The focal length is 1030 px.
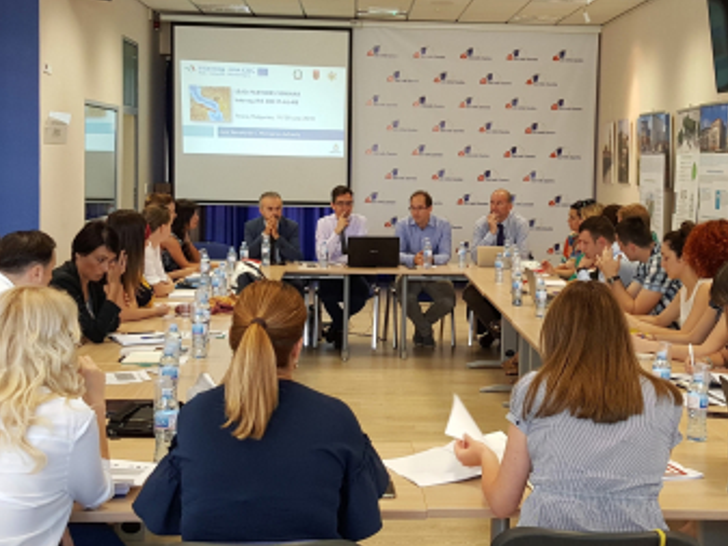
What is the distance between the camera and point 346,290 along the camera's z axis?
8261mm

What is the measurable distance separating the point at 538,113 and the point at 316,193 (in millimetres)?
2953

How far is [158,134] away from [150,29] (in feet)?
4.25

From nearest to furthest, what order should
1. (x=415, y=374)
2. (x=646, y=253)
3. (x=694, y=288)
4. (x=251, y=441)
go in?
1. (x=251, y=441)
2. (x=694, y=288)
3. (x=646, y=253)
4. (x=415, y=374)

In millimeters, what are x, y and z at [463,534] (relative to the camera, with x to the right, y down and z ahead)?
(437, 1138, 4543)

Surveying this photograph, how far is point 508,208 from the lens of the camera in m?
9.22

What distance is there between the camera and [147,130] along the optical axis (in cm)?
1234

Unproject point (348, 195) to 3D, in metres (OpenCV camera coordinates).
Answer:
(-0.13, -0.67, 8.94)

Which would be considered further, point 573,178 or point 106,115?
point 573,178

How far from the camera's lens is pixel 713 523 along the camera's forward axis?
9.97ft

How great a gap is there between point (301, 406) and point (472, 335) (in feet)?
22.2

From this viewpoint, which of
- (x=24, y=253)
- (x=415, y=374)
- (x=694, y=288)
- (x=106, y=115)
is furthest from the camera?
(x=106, y=115)

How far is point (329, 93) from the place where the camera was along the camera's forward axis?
12.6 m

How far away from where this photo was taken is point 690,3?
9009 millimetres

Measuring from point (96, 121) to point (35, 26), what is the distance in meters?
1.90

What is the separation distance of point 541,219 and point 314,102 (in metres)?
3.17

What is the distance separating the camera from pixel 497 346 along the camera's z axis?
8.94 m

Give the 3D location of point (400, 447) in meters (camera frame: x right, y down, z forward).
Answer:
(0.11, 0.53, 3.18)

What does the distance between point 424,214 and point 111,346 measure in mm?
4745

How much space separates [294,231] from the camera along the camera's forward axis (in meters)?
9.03

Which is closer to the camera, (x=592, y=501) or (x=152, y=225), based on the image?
(x=592, y=501)

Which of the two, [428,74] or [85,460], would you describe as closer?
[85,460]

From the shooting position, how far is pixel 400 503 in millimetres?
2643
